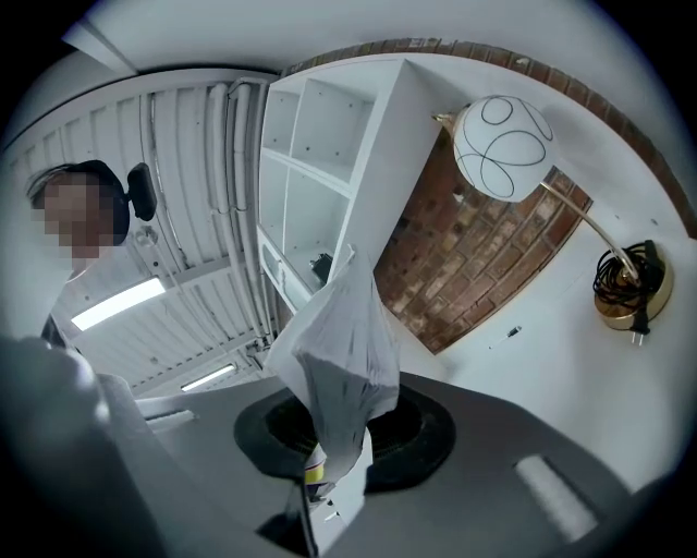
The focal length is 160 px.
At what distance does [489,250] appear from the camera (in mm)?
358

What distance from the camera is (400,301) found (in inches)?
20.86

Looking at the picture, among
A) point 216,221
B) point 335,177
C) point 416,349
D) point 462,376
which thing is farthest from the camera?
point 216,221

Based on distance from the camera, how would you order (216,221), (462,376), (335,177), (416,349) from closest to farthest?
1. (335,177)
2. (462,376)
3. (416,349)
4. (216,221)

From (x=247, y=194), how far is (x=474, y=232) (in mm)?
1437

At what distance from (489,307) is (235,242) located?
66.93 inches

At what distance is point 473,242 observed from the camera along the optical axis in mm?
386

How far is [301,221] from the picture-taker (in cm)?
49.3

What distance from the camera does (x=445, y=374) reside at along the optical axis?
0.42m

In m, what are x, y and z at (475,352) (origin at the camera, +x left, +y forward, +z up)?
(-0.355, 0.375, -0.198)

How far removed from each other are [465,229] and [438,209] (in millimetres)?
102

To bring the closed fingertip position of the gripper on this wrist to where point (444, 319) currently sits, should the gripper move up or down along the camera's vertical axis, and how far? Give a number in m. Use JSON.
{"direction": "down", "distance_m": 0.058}

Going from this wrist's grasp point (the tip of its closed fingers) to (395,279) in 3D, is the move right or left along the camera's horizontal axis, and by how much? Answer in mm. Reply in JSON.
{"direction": "right", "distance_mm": 165}

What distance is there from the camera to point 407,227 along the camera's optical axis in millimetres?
512

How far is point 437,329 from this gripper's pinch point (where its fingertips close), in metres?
0.45

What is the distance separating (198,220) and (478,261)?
1.67m

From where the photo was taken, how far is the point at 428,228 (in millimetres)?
467

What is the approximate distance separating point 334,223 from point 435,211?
1.110 feet

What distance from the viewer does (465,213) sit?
0.40m

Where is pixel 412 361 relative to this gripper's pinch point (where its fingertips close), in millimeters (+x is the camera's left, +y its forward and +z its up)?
(-213, 380, -205)

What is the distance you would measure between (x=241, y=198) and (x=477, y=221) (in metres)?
1.42

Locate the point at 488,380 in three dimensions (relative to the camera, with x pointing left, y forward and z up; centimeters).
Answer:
(-39.2, 33.8, -27.8)

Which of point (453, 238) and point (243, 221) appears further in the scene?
point (243, 221)

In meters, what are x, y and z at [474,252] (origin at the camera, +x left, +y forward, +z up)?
(-0.343, 0.384, 0.080)

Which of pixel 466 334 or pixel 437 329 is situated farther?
pixel 437 329

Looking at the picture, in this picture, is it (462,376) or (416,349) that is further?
(416,349)

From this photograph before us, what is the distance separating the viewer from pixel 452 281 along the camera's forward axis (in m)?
0.42
